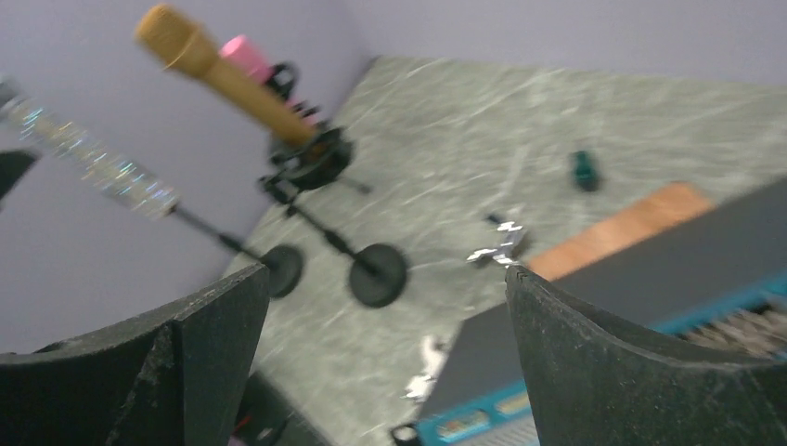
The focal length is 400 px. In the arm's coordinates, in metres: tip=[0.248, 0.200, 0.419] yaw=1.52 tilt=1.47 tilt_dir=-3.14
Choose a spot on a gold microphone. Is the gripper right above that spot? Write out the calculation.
Gold microphone: at (173, 36)
Spot straight below the gripper: (500, 367)
Gap right in the image ~ -0.186 m
Gap up in the image ~ 0.237 m
Image right, in the arm's axes = (cos(yaw), sin(yaw)) = (cos(1.52), sin(1.52)) = (0.051, 0.999)
Image up, in the arm's axes = (-sin(yaw), cos(yaw)) = (-0.999, 0.051)
Move = gap right * image right + gap up * image up = -0.186 * (0.051, 0.999) + 0.237 * (-0.999, 0.051) = (-0.246, -0.174) m
New position = tip + move = (0.248, 0.200) + (-0.246, -0.174) = (0.002, 0.026) m
Distance to move = sqrt((-0.246)**2 + (-0.174)**2) = 0.301 m
Lined up (within 0.02 m)? 0.301 >= 0.02, so no
